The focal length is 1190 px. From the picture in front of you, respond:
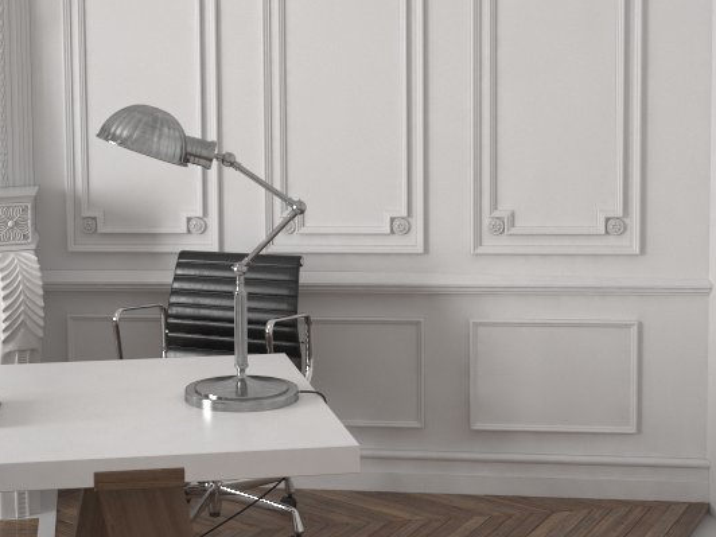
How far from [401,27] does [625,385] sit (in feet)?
4.98

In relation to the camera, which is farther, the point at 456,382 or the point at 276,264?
the point at 456,382

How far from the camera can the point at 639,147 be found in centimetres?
430

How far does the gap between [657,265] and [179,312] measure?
5.60 ft

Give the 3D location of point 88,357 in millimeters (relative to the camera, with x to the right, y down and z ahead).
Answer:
(-1031, 342, 4508)

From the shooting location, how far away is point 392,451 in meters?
4.50

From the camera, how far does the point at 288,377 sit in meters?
3.04

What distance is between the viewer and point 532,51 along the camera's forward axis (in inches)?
169

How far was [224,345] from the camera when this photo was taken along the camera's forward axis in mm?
4129

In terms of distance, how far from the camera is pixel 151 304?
13.5 ft

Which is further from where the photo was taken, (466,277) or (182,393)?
(466,277)

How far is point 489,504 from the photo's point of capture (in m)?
4.41

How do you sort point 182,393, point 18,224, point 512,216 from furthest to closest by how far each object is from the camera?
point 512,216 > point 18,224 > point 182,393

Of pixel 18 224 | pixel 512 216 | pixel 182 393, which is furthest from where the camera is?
pixel 512 216

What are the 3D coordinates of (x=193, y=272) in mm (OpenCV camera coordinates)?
(-580, 15, 4167)

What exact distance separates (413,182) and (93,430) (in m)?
2.09

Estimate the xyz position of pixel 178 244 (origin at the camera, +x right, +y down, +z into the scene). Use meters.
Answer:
(-0.68, -0.09, 4.44)

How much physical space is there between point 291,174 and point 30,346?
113cm

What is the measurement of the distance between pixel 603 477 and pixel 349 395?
3.13 feet

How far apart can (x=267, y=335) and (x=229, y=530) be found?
78 centimetres

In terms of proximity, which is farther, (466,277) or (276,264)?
(466,277)

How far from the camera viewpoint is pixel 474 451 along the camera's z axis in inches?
177

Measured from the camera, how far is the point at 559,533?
4126mm
